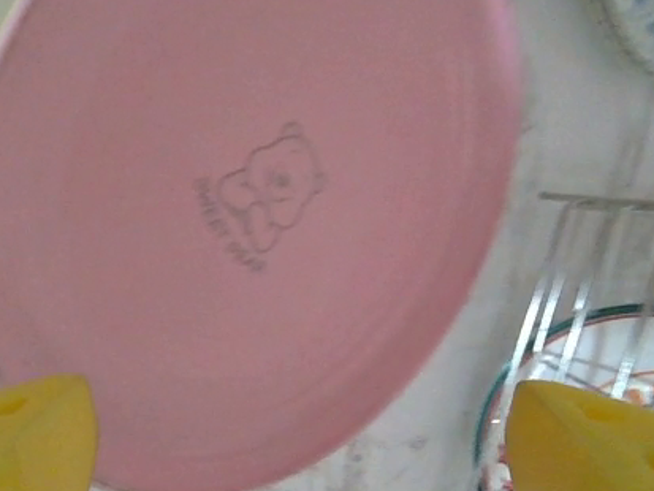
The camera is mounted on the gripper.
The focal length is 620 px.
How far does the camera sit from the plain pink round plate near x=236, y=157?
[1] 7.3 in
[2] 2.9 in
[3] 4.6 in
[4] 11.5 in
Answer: 1
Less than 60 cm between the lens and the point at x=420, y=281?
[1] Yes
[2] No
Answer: 1
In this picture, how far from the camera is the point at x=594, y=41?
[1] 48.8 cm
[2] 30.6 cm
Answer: 2
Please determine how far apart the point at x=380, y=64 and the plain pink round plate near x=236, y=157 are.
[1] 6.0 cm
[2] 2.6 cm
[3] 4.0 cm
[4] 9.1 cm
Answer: 1
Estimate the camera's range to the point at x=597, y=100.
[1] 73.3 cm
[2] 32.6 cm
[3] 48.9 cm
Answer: 2
